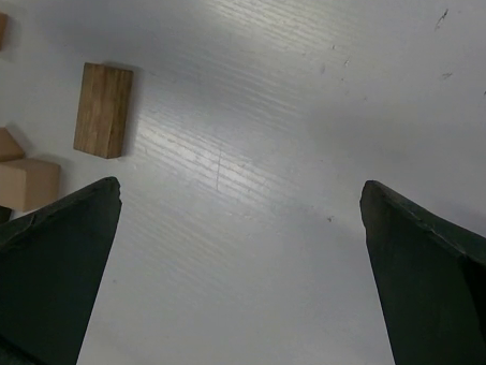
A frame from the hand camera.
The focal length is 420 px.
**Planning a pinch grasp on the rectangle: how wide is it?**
About 3.2 centimetres

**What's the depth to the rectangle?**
About 27.1 centimetres

